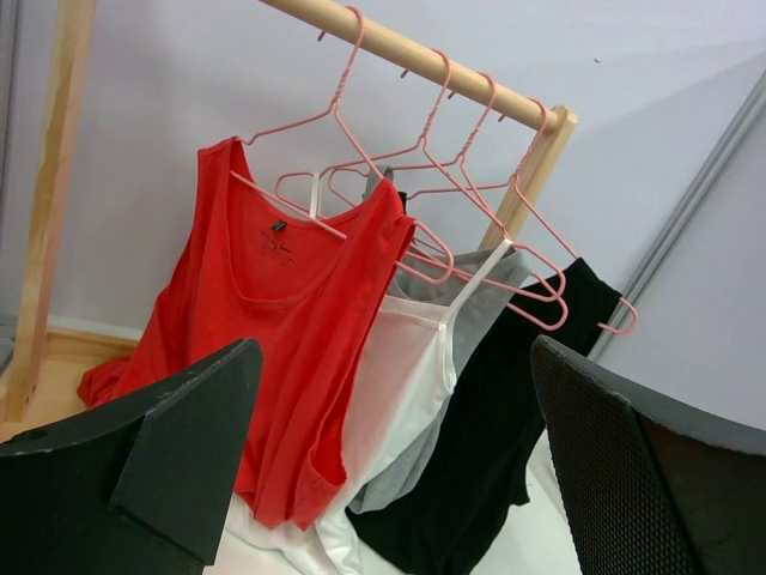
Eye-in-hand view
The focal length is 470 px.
1. What is the depth gap between the gripper fingertips and the wooden rod located at (476, 86), along the approach direction only? Tell me briefly.
Approx. 41.9 cm.
2. Estimate how far the wooden rod located at (476, 86) sits to the left or right of the gripper tips. Tell me briefly.
9.1 cm right, approximately.
3. I need to line up with the wooden post located at (56, 162). How far sideways? Tell me briefly.
31.4 cm left or so.
4. How far ahead along the tool axis is the wooden post located at (56, 162) from the TCP? Tell me briefly.
Approx. 28.3 cm.
